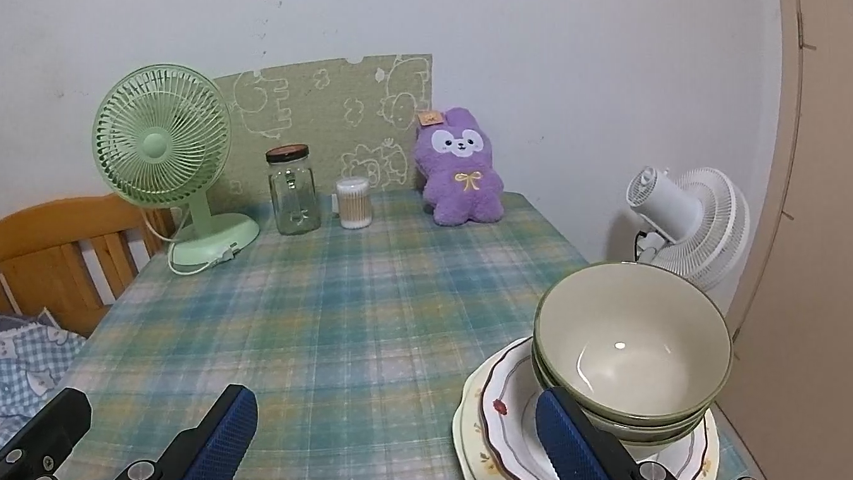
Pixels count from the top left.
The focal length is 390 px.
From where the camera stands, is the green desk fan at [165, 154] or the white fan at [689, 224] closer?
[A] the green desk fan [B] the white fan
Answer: A
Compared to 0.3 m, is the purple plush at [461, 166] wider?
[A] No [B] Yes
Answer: A
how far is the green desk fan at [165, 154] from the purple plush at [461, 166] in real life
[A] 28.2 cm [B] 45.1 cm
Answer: B
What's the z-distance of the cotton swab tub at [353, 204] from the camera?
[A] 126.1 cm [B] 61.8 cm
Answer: B
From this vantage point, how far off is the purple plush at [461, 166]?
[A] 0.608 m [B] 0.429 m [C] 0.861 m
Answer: A
